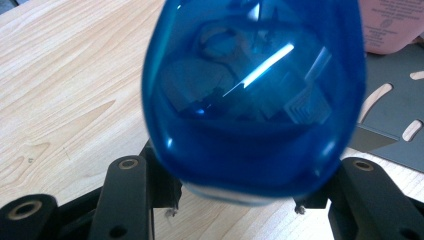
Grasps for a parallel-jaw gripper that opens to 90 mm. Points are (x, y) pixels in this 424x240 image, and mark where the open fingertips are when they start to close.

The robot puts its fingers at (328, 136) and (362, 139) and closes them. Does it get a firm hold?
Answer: No

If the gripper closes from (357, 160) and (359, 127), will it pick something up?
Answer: Yes

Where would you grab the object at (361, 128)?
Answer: [[339, 122], [375, 163]]

